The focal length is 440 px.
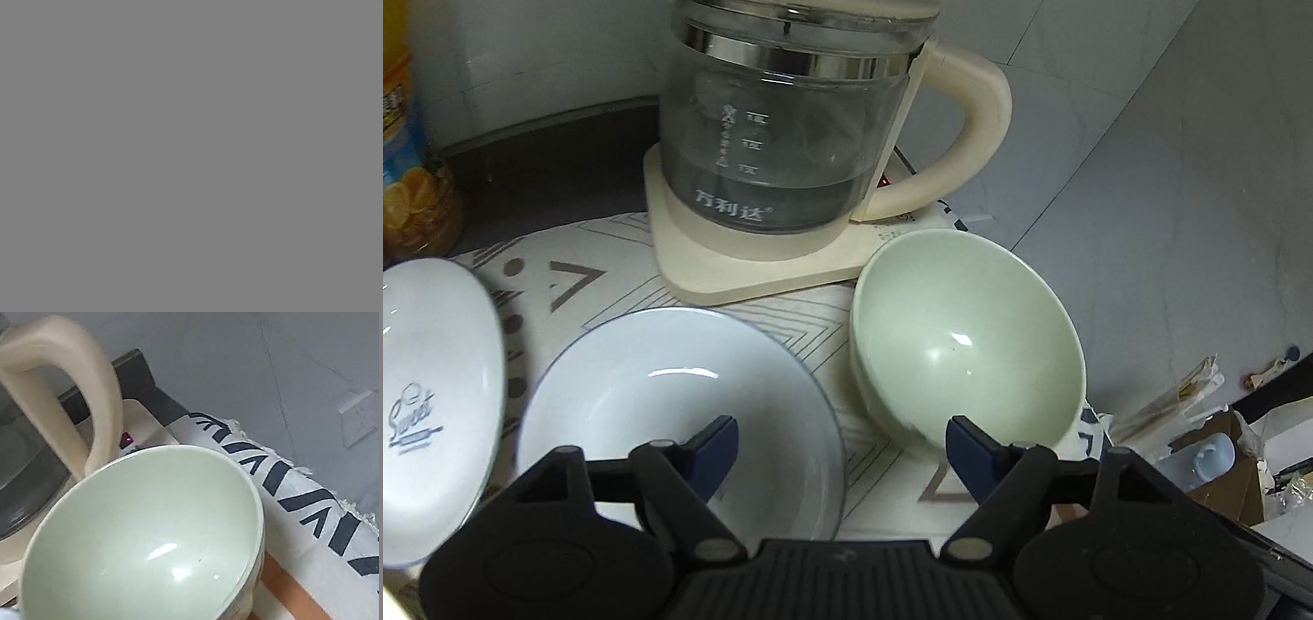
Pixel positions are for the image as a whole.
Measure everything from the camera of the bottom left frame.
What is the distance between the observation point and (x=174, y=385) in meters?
0.572

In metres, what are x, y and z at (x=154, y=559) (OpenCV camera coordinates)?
(-0.025, 0.067, 0.312)

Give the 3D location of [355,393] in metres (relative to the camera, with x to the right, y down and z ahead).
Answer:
(0.293, -0.136, 0.743)

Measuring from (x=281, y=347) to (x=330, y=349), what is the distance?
10.1cm

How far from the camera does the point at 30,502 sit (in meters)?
0.325

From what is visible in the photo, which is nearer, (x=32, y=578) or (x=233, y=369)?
(x=32, y=578)

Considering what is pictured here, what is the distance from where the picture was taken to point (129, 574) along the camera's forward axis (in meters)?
0.311

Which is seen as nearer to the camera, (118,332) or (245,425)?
(118,332)

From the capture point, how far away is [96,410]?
308mm

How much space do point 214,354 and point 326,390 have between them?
23.4 centimetres

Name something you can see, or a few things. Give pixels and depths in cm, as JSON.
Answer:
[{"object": "white patterned mat", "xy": [328, 520], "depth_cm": 29.0}]

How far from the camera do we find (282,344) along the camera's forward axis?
0.622 meters

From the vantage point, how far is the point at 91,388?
0.961 feet

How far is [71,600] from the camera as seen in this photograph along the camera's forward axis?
0.904ft

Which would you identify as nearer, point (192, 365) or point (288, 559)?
point (288, 559)

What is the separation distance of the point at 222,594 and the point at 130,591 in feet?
0.233

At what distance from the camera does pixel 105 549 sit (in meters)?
0.305

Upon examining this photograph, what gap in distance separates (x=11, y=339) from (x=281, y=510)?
0.229 meters
